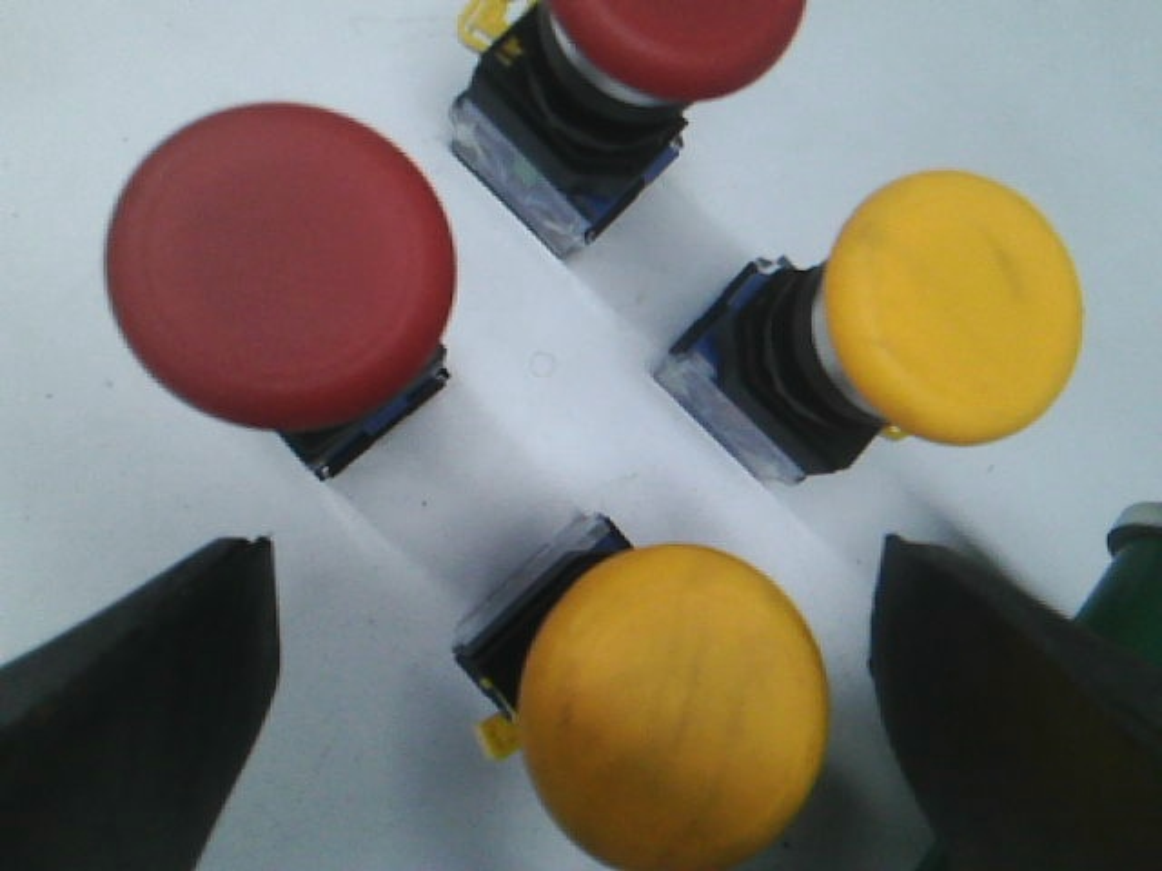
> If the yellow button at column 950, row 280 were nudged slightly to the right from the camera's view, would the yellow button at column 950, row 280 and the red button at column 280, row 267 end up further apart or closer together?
further apart
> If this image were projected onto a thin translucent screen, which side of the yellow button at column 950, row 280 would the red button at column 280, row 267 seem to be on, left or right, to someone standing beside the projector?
left
